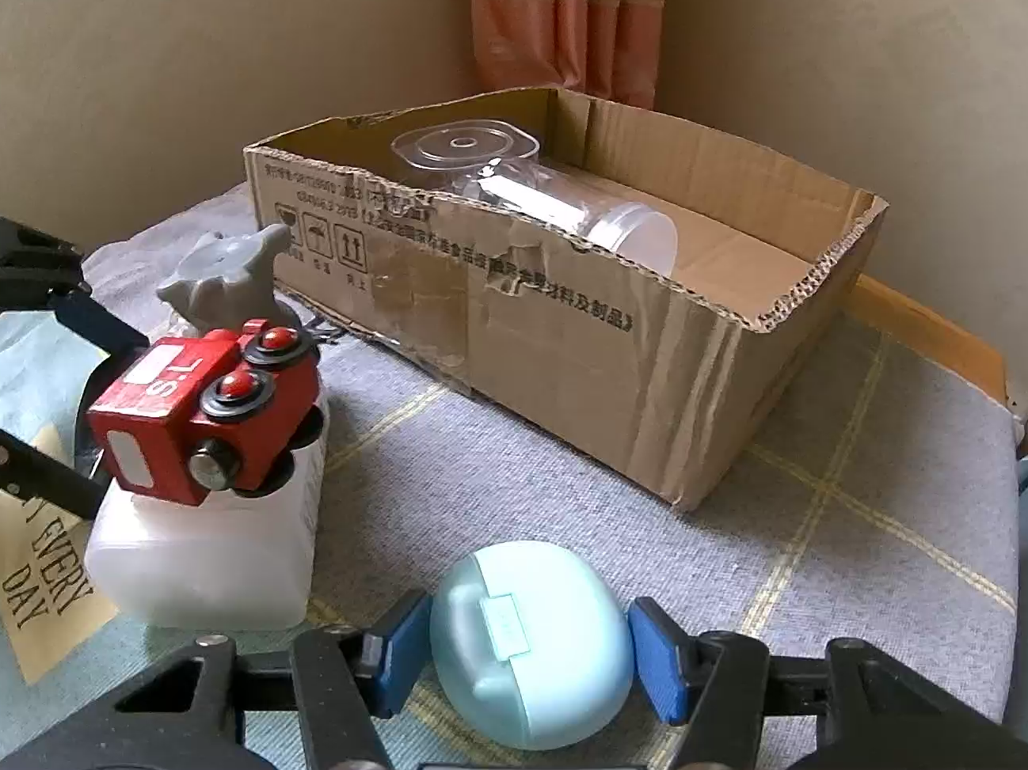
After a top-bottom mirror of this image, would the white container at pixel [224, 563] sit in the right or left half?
left
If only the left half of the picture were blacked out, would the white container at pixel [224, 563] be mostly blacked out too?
yes
